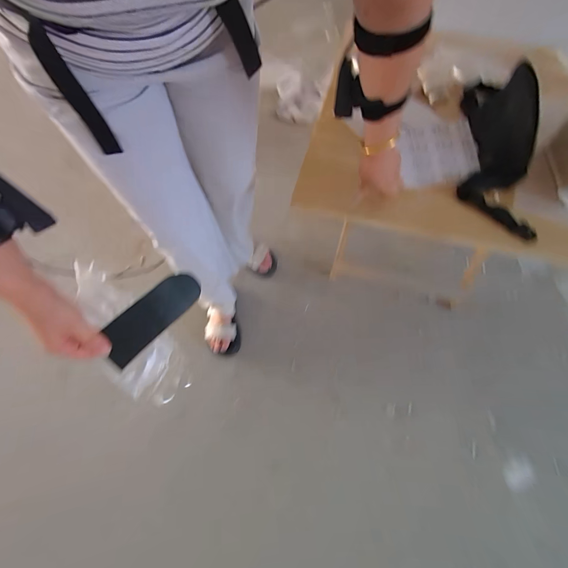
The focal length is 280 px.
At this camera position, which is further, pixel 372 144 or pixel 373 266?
pixel 373 266

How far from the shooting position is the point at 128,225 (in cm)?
129.5

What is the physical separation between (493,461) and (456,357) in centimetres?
31.6

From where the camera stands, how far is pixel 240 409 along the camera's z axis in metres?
0.911

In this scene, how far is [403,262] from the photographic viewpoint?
119.2 cm

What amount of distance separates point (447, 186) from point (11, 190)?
2.524 ft

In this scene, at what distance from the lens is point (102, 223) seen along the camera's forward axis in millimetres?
1222

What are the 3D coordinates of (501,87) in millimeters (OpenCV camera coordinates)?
(588, -530, 755)

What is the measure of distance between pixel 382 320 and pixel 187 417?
841 mm

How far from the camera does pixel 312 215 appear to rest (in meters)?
1.349

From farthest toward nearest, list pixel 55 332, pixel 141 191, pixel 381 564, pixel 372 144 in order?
pixel 381 564 > pixel 141 191 > pixel 372 144 > pixel 55 332

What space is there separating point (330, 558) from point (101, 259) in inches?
51.47

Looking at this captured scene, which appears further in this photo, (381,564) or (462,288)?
(462,288)

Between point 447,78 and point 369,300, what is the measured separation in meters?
0.816

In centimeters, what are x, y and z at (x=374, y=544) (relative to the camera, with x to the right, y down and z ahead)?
(23.4, 67.3, 72.0)

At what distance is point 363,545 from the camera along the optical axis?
0.726 metres

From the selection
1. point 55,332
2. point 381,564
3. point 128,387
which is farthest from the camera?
point 381,564

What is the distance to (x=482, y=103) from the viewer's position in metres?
0.756

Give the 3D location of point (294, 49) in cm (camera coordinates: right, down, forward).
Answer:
(8.0, -172.2, 204.5)

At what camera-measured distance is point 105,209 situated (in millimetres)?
1239

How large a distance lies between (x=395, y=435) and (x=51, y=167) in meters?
1.583

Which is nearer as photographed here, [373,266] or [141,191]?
[141,191]

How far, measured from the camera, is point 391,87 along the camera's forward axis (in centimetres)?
37.6
